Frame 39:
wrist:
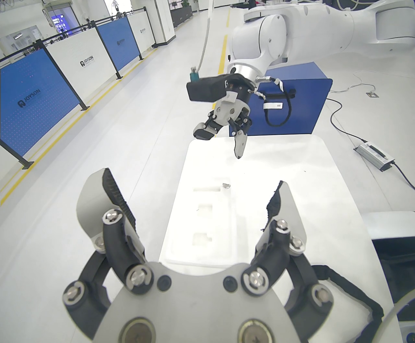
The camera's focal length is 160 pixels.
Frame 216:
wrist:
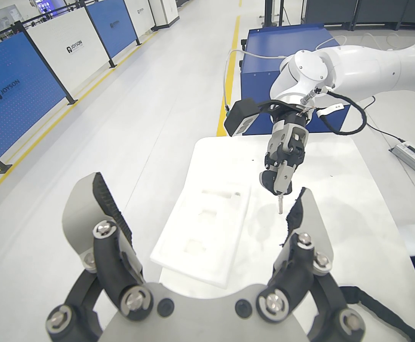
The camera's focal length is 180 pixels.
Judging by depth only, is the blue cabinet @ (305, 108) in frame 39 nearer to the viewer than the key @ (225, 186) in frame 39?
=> No
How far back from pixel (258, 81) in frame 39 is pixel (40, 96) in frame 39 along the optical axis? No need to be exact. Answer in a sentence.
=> Behind pixel (258, 81) in frame 39, at a greater camera distance, sits pixel (40, 96) in frame 39, by 182 cm.
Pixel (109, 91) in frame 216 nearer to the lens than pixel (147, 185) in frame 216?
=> No
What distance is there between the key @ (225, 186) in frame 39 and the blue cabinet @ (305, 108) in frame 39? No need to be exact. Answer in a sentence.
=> distance from the key @ (225, 186) in frame 39 to the blue cabinet @ (305, 108) in frame 39 is roughly 51 cm
